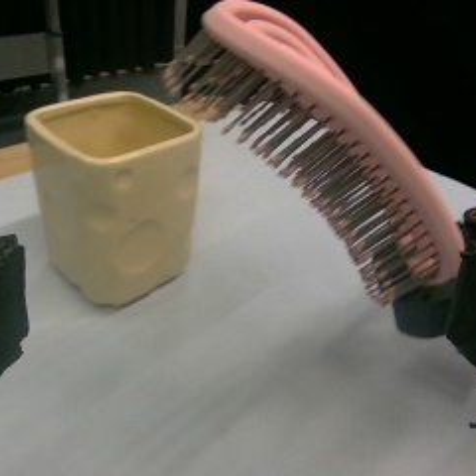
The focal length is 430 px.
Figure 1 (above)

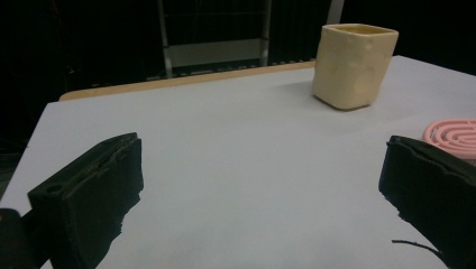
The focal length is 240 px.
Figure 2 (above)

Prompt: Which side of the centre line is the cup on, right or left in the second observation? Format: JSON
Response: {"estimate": "right"}

